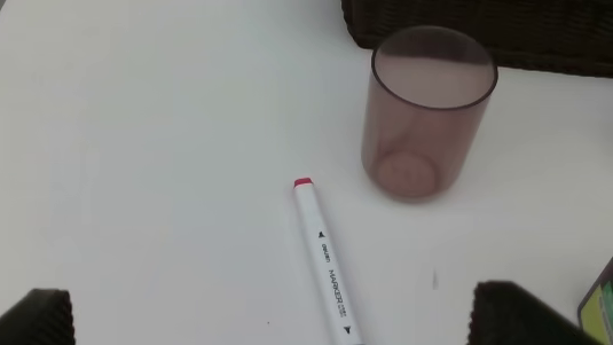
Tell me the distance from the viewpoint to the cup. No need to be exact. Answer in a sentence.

Along the camera's viewing axis, the cup is 34 cm out.

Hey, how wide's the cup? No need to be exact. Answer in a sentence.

The estimated width of the cup is 6 cm.

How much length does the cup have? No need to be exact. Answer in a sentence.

The maximum extent of the cup is roughly 10 cm.

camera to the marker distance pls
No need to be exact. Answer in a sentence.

Along the camera's viewing axis, the marker is 36 cm out.

